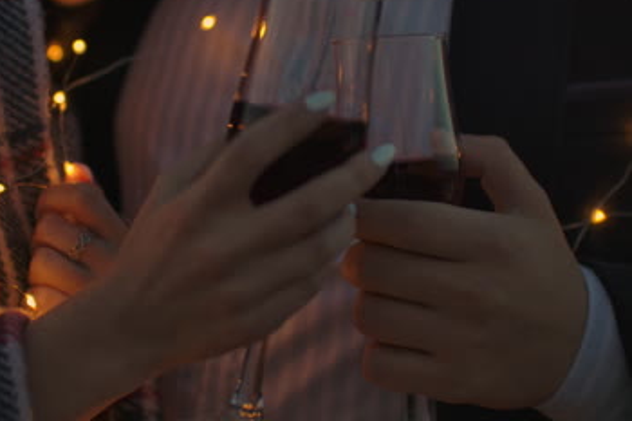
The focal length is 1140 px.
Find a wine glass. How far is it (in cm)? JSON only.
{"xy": [416, 120], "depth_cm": 57.2}
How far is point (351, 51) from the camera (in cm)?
53.0
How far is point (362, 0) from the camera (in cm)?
51.9
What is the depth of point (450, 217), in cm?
56.2
